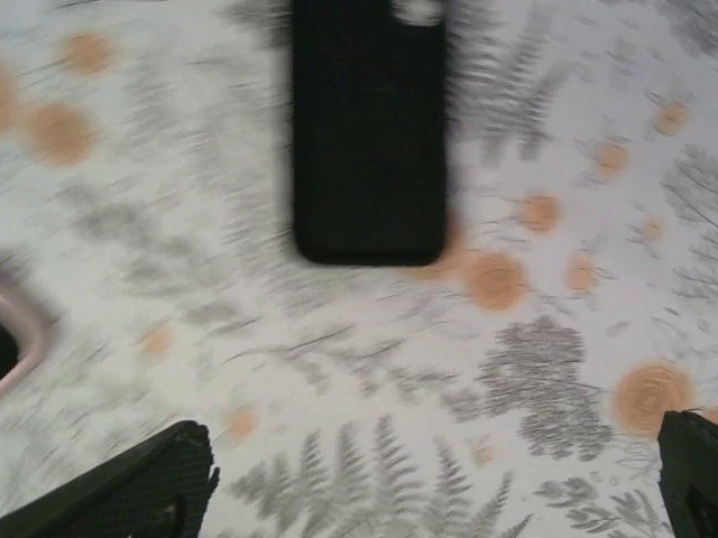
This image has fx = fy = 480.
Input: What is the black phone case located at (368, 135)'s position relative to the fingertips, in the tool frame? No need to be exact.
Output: Left: 0.03 metres, then up: 0.03 metres, then forward: 0.16 metres.
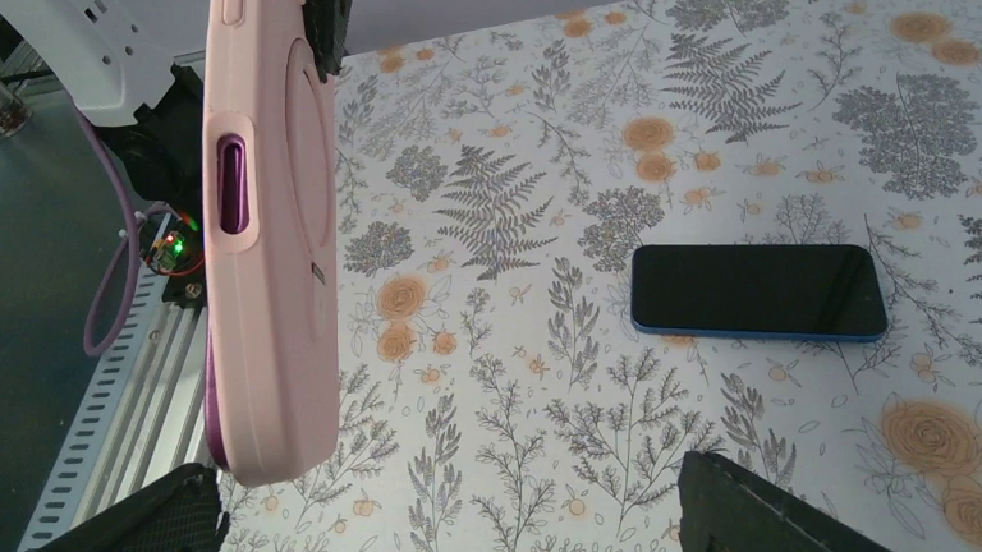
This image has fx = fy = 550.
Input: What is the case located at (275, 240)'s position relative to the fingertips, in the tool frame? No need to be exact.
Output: Left: 0.03 metres, then up: 0.04 metres, then forward: 0.02 metres.
